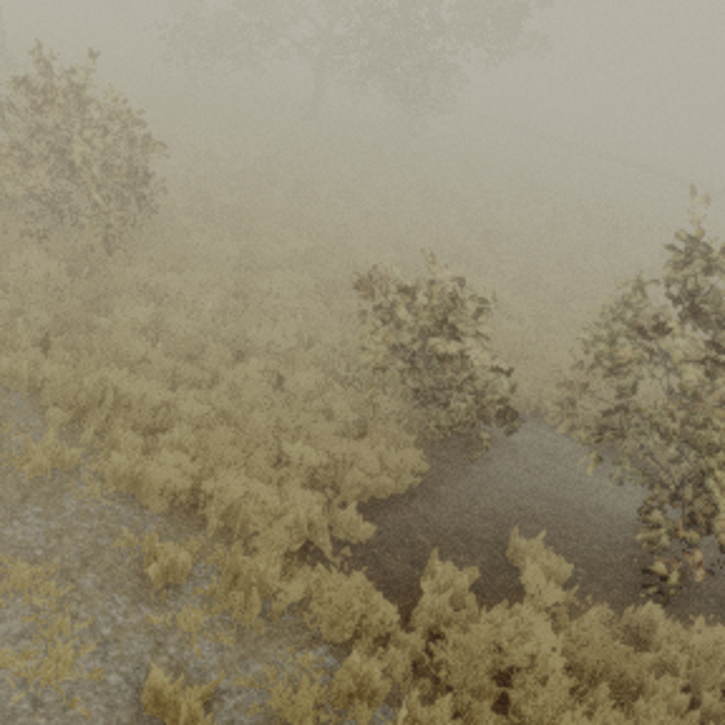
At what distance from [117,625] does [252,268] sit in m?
8.96

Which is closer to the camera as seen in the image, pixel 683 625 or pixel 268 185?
pixel 683 625

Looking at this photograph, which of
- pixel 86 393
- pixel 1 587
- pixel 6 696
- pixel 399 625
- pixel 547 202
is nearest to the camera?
pixel 6 696

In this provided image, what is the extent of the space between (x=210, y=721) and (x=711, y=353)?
6.11 meters

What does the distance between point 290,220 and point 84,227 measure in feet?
20.8

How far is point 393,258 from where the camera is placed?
16691mm

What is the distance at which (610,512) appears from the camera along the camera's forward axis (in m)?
10.4

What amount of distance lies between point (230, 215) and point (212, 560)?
1097 cm

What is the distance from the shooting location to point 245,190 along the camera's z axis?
17.0m

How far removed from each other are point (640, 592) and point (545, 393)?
3.97 metres

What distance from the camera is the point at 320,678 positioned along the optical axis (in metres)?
6.25

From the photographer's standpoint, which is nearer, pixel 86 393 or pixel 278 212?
pixel 86 393

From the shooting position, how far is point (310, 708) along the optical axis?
18.5ft

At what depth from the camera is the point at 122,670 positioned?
18.7 ft

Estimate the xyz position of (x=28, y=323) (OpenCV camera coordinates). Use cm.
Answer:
(-432, -51, 989)

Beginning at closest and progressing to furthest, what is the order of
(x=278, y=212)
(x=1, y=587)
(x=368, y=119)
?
(x=1, y=587)
(x=278, y=212)
(x=368, y=119)

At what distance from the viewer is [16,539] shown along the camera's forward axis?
6.48 meters

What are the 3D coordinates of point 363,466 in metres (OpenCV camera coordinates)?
(-0.04, 1.12, 8.94)

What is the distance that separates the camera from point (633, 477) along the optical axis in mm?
11486

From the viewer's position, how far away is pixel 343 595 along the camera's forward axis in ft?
21.7

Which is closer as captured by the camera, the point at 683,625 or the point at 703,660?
the point at 703,660

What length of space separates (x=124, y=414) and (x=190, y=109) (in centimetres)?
1952
